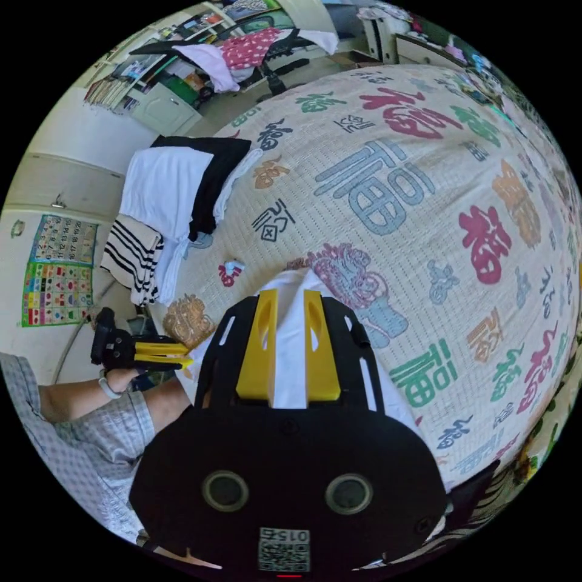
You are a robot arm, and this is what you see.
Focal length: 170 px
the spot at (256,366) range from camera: 6.8 centimetres
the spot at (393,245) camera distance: 17.3 centimetres
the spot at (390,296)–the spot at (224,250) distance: 24.0 centimetres
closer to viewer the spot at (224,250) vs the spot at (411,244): The spot at (411,244)
